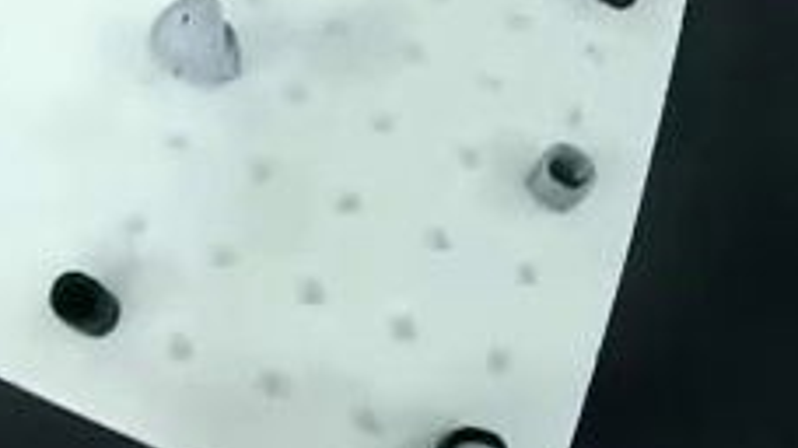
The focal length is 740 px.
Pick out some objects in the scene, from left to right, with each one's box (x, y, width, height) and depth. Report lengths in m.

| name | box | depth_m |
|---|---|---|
| black cylinder | [49, 270, 70, 66] | 0.129 |
| gray plastic part | [525, 144, 70, 70] | 0.153 |

